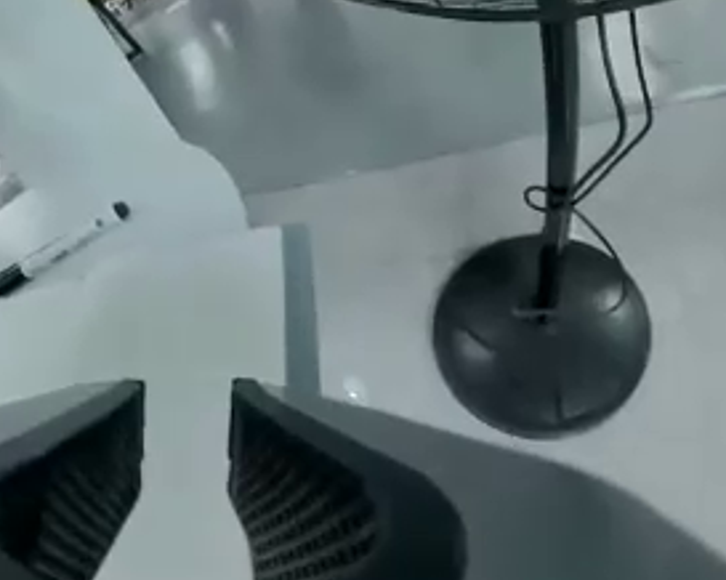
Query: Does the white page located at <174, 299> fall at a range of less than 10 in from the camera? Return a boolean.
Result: true
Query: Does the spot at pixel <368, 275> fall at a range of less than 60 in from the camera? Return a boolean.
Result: true
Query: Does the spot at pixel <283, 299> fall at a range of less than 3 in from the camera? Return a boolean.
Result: false
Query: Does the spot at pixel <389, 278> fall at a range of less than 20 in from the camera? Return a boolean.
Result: false
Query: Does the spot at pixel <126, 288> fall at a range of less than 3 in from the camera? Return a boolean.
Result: false
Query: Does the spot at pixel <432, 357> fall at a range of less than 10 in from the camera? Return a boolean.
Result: false
